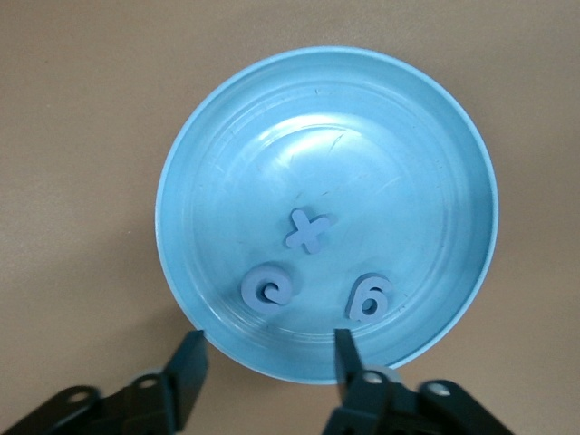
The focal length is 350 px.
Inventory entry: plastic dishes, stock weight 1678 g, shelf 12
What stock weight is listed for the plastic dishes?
1678 g
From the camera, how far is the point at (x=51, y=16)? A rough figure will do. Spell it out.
One hundred ninety-six millimetres.
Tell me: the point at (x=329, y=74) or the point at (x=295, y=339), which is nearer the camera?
The point at (x=329, y=74).
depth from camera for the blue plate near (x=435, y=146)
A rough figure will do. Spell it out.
Two hundred four millimetres.
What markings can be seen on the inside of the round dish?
It has faint circular rings and a few light scratches.
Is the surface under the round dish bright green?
No, it's tan.
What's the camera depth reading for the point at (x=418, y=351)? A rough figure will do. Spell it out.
Two hundred fifteen millimetres.
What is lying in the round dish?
Three small bluish-purple pieces are lying in it, one shaped like an X and two like curved numerals or letters.
